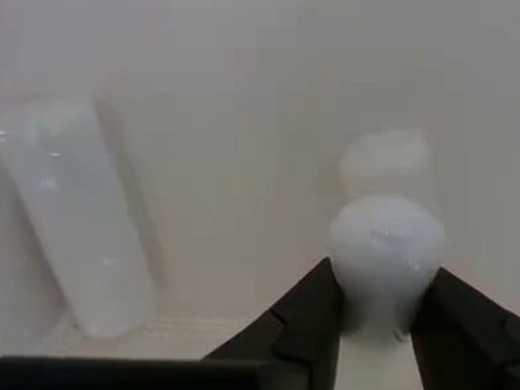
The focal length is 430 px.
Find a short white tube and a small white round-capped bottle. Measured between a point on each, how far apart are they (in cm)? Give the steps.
Short white tube: at (83, 214), depth ≈ 12.1 cm
Small white round-capped bottle: at (386, 256), depth ≈ 8.8 cm
Offset across the image ≈ 8.2 cm
Depth offset = 12.1 − 8.8 = 3.3 cm
Distance = √(offset across the image² + depth offset²) = √(8.2² + 3.3²) = 8.8 cm
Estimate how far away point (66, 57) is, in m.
0.115
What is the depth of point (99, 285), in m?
0.128
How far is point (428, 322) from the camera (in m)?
0.086
